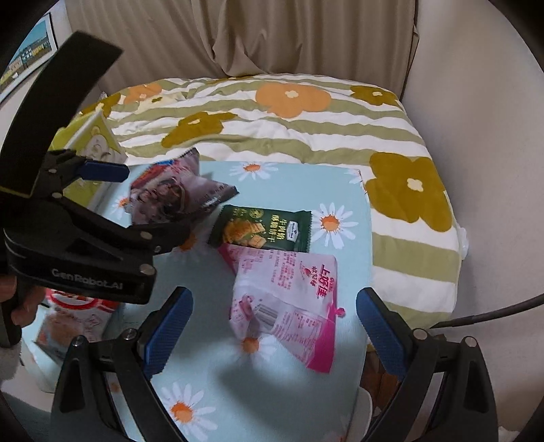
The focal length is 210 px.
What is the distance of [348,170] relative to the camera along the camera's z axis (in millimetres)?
251

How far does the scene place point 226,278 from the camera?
0.190 m

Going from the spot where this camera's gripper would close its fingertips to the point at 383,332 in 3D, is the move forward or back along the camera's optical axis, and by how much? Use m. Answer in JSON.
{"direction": "back", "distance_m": 0.050}

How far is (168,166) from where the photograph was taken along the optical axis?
16.9cm

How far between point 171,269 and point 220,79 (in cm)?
110.5

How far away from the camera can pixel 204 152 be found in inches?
21.48

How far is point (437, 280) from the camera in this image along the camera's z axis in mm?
337

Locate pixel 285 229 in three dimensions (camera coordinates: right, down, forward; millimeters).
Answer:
(13, -3, 202)

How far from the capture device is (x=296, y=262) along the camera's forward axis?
0.158 meters

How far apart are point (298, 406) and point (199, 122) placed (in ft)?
2.542

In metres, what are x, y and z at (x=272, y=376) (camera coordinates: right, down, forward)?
(0.001, 0.119, 0.142)

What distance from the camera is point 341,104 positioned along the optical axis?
0.622m

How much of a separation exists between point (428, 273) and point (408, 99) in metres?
1.000

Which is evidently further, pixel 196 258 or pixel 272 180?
pixel 272 180

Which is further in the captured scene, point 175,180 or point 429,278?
point 429,278

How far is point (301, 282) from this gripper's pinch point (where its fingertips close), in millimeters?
30

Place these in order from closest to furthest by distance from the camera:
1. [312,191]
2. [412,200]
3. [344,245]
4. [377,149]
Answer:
[344,245]
[312,191]
[412,200]
[377,149]

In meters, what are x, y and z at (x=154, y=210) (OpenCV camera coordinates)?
(-0.097, -0.017, 0.153)

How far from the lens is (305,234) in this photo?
0.659 feet

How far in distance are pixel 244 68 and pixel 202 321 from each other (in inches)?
45.63

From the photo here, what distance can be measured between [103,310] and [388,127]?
0.806m

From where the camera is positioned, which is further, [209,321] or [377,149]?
[377,149]

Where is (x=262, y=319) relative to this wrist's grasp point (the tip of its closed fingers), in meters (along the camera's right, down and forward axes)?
(-0.007, 0.021, 0.001)

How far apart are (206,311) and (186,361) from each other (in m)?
0.053

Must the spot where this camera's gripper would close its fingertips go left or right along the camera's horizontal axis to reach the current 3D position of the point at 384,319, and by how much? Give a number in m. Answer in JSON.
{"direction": "right", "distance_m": 0.051}

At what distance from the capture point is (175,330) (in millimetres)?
88

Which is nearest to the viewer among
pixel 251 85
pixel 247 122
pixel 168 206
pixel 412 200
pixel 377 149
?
pixel 168 206
